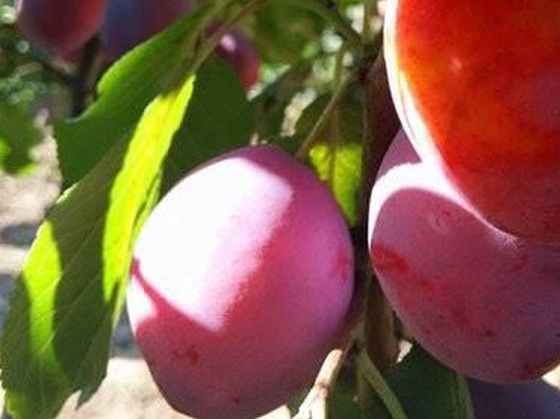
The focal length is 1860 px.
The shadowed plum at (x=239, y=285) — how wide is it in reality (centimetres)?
3.8
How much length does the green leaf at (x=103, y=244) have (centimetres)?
8.1
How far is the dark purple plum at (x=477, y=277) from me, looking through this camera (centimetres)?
30.5
